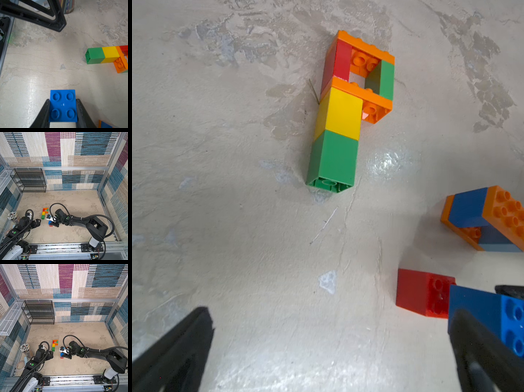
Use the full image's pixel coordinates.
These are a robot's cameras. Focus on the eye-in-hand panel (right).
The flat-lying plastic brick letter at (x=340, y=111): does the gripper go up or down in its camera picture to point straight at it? up
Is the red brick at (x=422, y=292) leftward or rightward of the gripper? right
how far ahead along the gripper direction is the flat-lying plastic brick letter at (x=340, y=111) 15.1 cm
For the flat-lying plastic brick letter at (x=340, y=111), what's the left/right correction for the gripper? right 0.7 cm
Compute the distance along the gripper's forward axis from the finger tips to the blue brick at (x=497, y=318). 3.6 cm
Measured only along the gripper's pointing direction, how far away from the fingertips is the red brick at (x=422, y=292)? 8.0 cm
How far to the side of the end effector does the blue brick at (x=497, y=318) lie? right 10.2 cm
